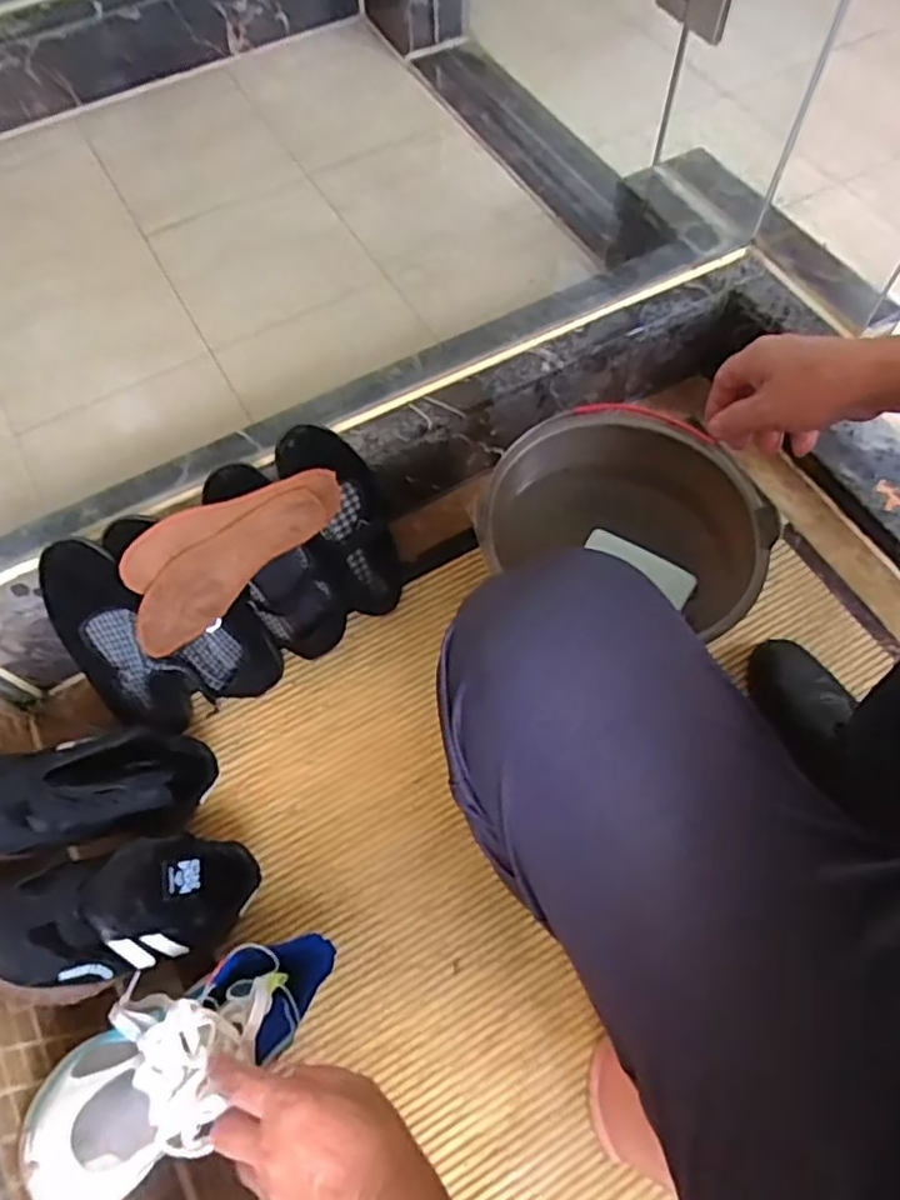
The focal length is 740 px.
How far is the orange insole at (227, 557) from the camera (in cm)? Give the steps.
Edges: (136, 626), (336, 475)
Physical span ≈ 26.6 cm
Apparent span = √((336 − 136)² + (626 − 475)²) = 251 px
Distance from the camera = focal length × physical span / apparent span = 740 × 26.6 / 251 = 78.4 cm
